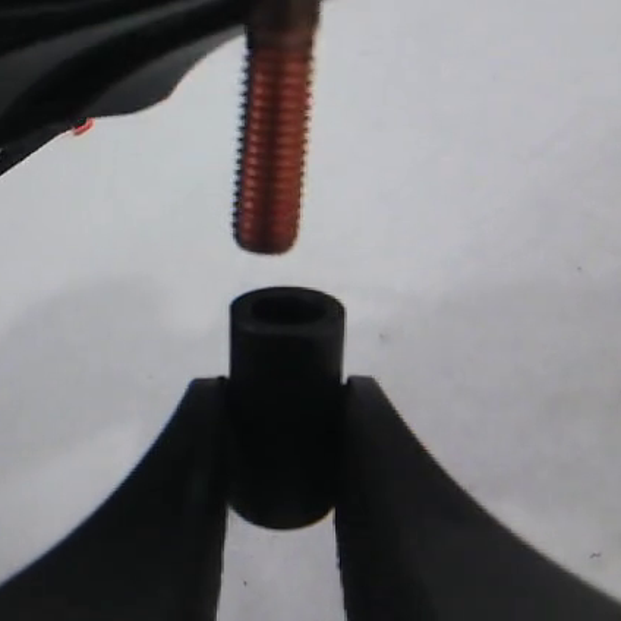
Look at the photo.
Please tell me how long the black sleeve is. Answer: 3.6 cm
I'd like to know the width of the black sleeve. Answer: 1.7 cm
